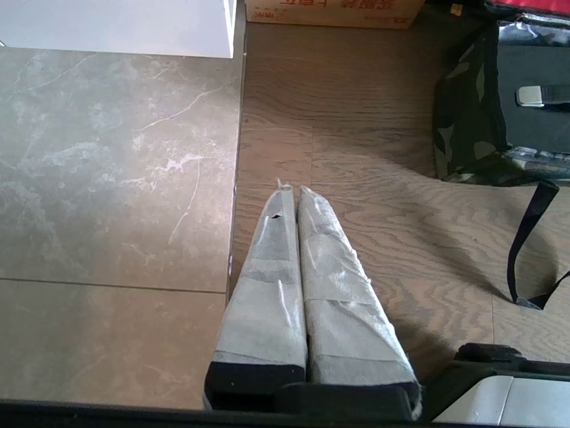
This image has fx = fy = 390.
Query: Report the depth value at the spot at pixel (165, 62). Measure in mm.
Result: 706 mm
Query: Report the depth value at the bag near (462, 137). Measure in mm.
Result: 619 mm
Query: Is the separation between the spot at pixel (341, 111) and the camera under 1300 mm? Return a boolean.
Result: true
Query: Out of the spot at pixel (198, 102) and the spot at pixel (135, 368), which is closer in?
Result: the spot at pixel (135, 368)
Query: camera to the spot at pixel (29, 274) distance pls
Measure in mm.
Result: 616 mm
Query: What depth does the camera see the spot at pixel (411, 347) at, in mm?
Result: 646 mm
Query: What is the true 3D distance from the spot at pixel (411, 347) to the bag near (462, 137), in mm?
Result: 350 mm
